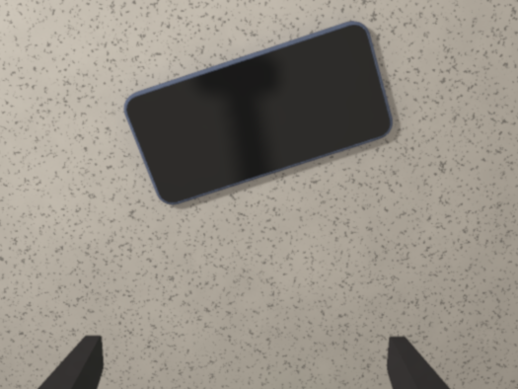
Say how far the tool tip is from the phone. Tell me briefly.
Straight-line range from the fingertips to the phone: 22 centimetres.
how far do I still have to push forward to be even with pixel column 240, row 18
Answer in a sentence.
Pixel column 240, row 18 lies ahead of the gripper tips, along the gripper axis, by 23 centimetres.
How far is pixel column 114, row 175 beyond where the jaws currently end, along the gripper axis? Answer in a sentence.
The forward offset of pixel column 114, row 175 from the gripper's fingertips along the approach axis is 23 centimetres.
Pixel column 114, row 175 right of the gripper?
No.
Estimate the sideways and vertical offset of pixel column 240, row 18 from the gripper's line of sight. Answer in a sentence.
Depth aside, aligning with pixel column 240, row 18 needs a move of 0 centimetres to the left and 7 centimetres up.
